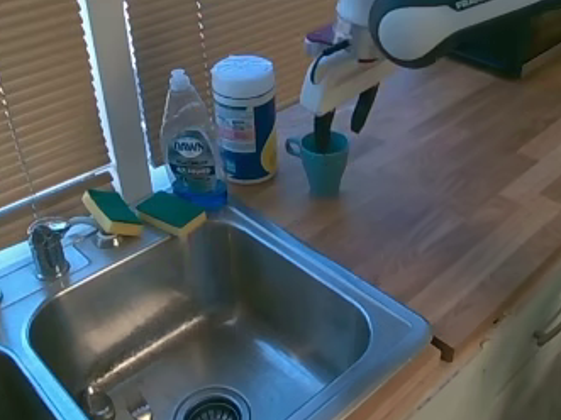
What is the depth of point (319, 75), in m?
0.907
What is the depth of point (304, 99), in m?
0.935
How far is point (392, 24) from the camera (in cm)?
77.6
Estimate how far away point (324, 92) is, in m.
0.915
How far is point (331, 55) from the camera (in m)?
0.910
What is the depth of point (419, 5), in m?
0.760
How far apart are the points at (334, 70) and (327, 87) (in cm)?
2.5
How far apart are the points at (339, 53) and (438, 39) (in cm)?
18.5
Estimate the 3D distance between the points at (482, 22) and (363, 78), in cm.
26.5
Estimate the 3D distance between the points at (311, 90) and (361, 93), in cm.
15.3
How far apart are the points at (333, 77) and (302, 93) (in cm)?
5.1
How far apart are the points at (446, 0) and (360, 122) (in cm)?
36.0
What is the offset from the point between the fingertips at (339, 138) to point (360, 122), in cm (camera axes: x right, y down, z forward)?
3.3, -2.4, 1.3
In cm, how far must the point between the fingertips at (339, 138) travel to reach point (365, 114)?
5.4
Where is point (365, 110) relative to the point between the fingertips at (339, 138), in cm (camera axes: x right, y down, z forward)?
3.9, -4.2, -0.4
